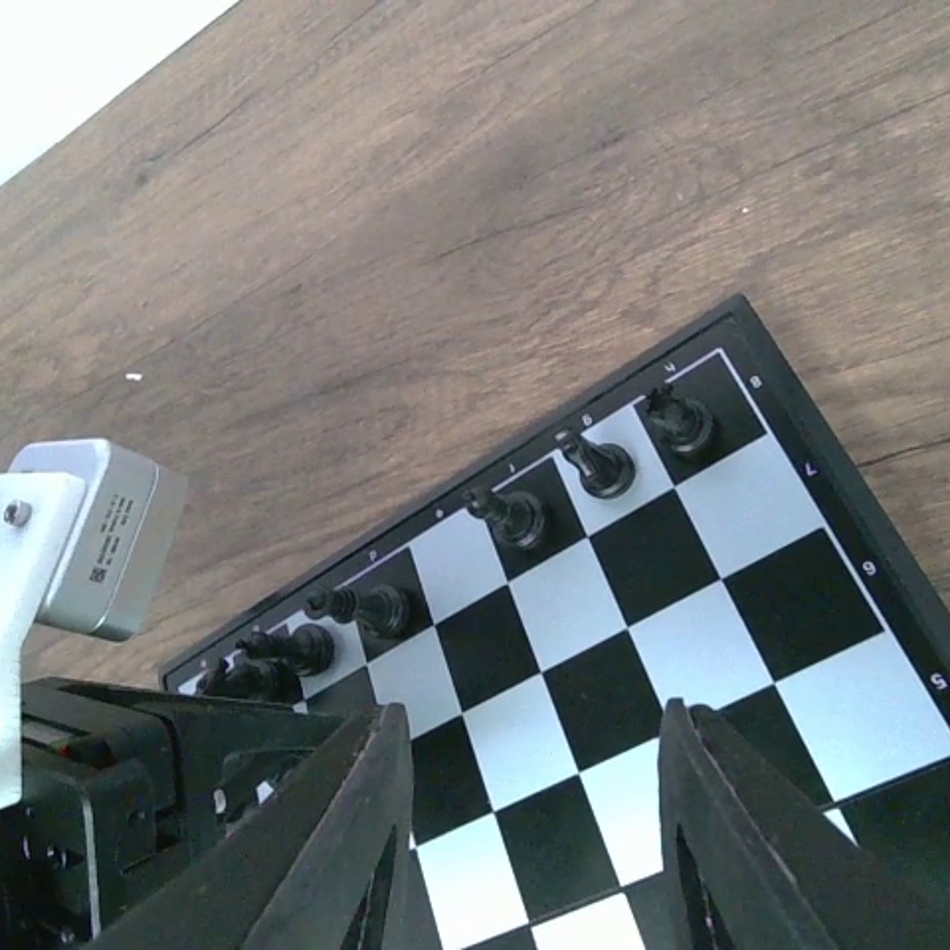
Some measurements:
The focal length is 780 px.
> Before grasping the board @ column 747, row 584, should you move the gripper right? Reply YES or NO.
YES
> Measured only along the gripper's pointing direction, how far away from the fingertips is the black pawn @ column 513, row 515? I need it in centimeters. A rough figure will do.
14
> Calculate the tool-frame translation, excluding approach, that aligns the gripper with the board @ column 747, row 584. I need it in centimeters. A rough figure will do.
right 6, down 5
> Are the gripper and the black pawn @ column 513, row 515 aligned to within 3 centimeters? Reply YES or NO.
NO
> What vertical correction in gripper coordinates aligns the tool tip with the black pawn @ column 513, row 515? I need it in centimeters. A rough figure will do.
down 4
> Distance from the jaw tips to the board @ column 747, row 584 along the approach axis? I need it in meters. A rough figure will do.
0.11
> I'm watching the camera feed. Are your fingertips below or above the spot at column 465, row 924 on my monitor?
above
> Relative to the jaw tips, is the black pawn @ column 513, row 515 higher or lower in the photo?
higher
